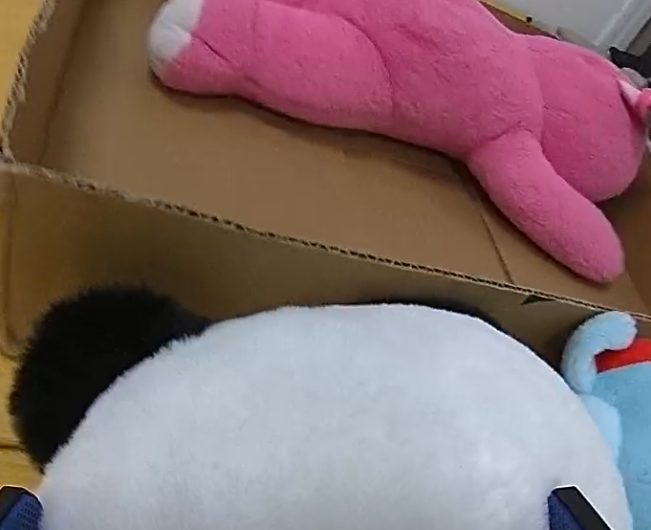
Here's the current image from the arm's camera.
Input: Estimate depth: the surface at (515,184). [cm]
Output: around 36.7 centimeters
Input: Work out how far the surface at (351,150) is from the camera's viewpoint. [cm]
Output: around 36.9 centimeters
Input: camera to the surface at (49,205) longer than camera to the surface at (455,33)? Return a boolean.
Output: false
Input: What's the distance to the surface at (297,298) from the camera position, in cm?
Output: around 19.0 centimeters
Input: How far is the surface at (306,342) from me, looking through this camera, in cm?
Output: around 13.0 centimeters
Input: What depth does the camera see the surface at (439,298) at, in cm?
Output: around 20.1 centimeters
Input: How far does the surface at (515,184) sit from the surface at (306,342), in cm?
Output: around 27.9 centimeters
